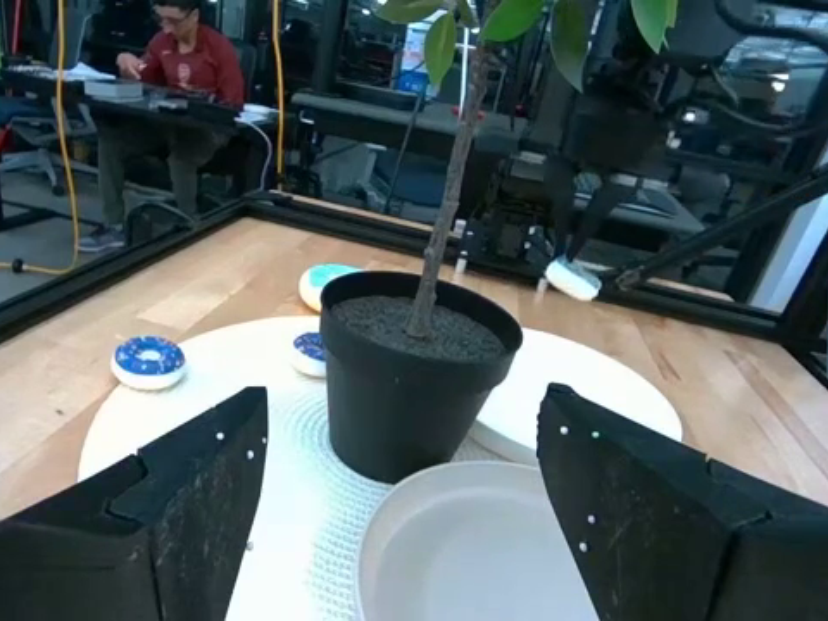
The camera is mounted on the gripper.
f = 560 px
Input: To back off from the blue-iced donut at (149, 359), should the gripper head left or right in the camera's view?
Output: right
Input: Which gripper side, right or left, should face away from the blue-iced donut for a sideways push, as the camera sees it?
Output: right
